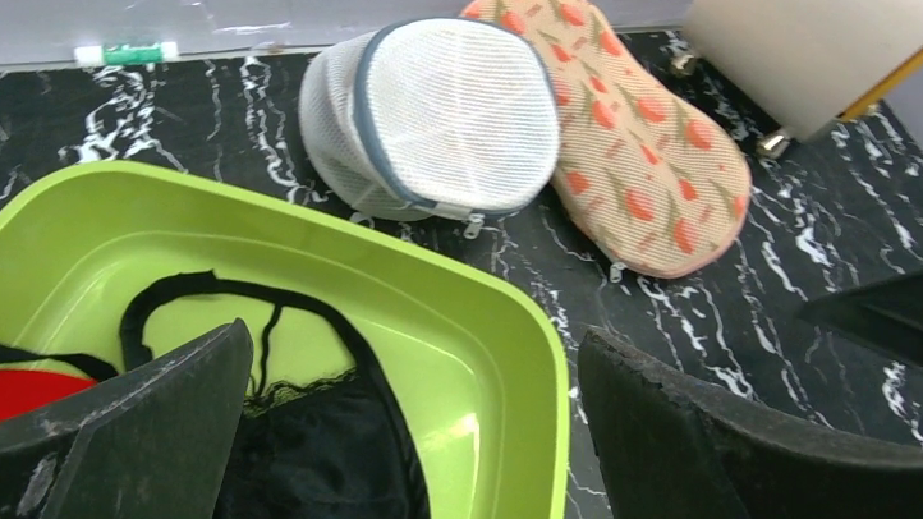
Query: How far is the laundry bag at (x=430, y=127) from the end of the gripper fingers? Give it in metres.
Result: 0.260
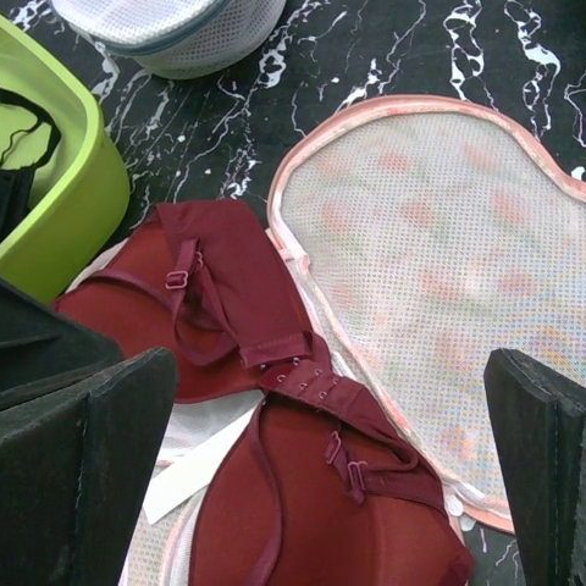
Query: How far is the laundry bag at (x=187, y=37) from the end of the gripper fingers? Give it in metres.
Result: 0.321
